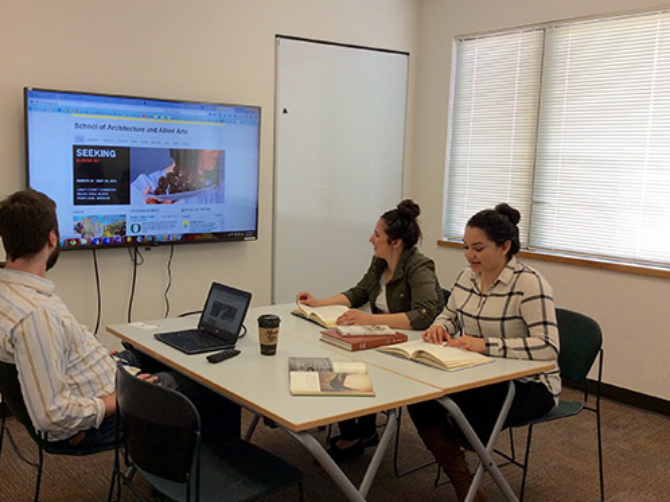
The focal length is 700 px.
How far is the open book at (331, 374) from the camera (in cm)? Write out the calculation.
Endpoints: (288, 375), (369, 377)
Physical span ≈ 27.0 cm
Span in pixels = √((369 − 288)² + (377 − 375)²) = 81 px
Distance = focal length × physical span / span in pixels = 700 × 27.0 / 81 = 233.3 cm
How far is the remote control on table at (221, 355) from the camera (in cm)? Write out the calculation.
Endpoints: (207, 362), (240, 350)
Physical span ≈ 12.7 cm
Span in pixels = √((240 − 207)² + (362 − 350)²) = 35 px
Distance = focal length × physical span / span in pixels = 700 × 12.7 / 35 = 254.0 cm
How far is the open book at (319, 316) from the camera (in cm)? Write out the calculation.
Endpoints: (292, 311), (345, 312)
Physical span ≈ 24.4 cm
Span in pixels = √((345 − 292)² + (312 − 311)²) = 53 px
Distance = focal length × physical span / span in pixels = 700 × 24.4 / 53 = 322.3 cm
